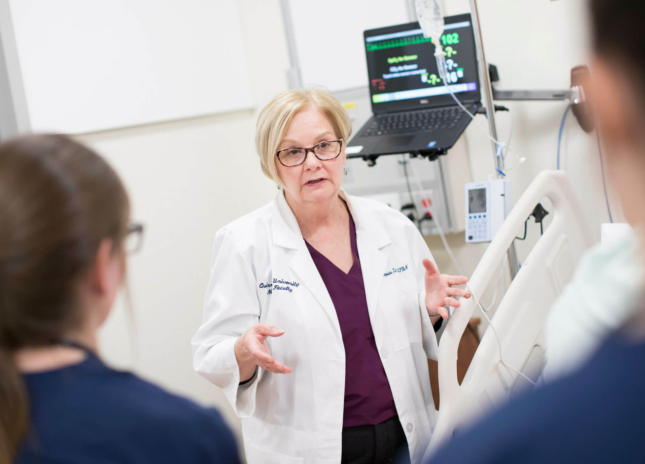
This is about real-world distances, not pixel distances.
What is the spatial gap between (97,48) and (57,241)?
1849 millimetres

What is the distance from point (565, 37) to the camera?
232 cm

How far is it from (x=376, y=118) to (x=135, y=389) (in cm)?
199

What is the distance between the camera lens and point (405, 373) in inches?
62.0

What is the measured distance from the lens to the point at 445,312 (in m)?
1.61

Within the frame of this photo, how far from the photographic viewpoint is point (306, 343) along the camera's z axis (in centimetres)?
153

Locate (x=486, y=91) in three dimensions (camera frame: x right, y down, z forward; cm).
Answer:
(60, -52, 209)

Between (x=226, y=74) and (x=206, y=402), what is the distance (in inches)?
61.8

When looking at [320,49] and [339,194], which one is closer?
[339,194]

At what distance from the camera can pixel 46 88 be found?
2.07 m

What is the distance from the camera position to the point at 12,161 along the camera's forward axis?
2.13ft

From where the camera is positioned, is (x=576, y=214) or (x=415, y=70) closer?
(x=576, y=214)

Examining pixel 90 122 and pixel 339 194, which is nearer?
pixel 339 194

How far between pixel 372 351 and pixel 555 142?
139 centimetres

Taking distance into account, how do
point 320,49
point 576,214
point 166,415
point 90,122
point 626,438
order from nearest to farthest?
point 626,438
point 166,415
point 576,214
point 90,122
point 320,49

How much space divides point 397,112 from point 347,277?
42.7 inches

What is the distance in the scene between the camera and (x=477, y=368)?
56.2 inches

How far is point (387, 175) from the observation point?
2859 mm

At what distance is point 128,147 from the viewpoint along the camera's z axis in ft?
7.69

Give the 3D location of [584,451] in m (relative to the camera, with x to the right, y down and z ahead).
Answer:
(0.16, 0.14, 0.35)

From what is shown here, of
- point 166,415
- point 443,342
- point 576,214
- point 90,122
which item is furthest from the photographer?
point 90,122

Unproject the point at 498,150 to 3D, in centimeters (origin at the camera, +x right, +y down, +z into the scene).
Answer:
(65, -30, 209)

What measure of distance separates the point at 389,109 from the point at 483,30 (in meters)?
0.55
